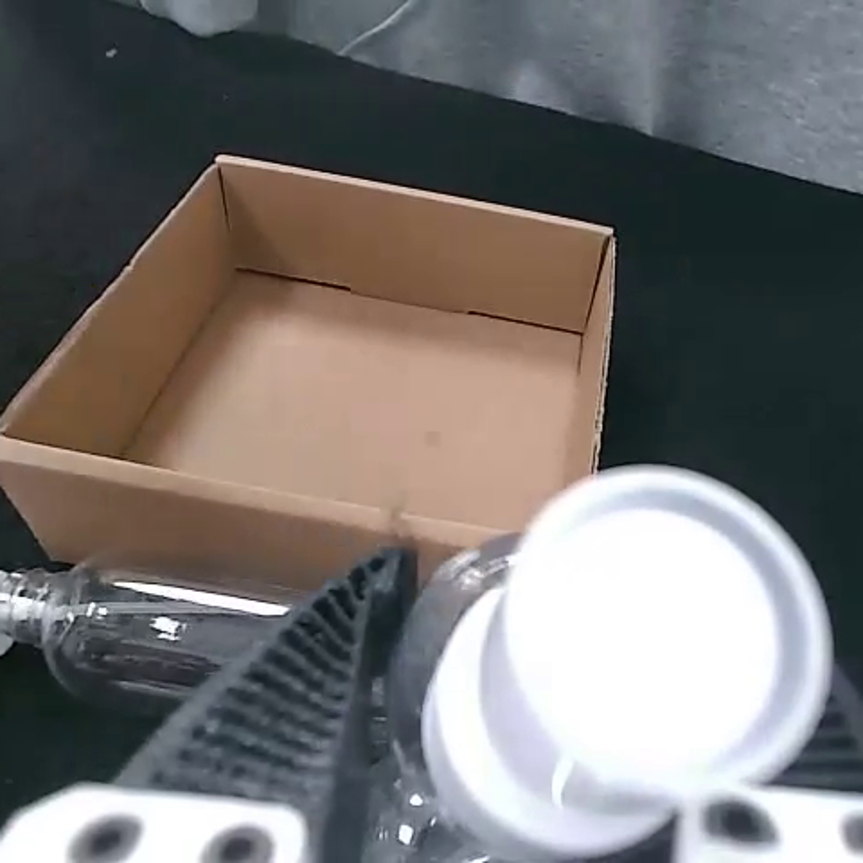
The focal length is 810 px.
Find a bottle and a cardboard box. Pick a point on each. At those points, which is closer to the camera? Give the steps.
Bottle: pixel (130, 637), depth ~ 20.7 cm
Cardboard box: pixel (329, 364), depth ~ 30.6 cm
Comparison: 20.7 < 30.6
Closer: bottle
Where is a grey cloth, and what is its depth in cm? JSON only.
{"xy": [844, 94], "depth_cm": 40.5}
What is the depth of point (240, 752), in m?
0.086
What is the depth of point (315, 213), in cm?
30.8
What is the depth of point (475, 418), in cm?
29.4
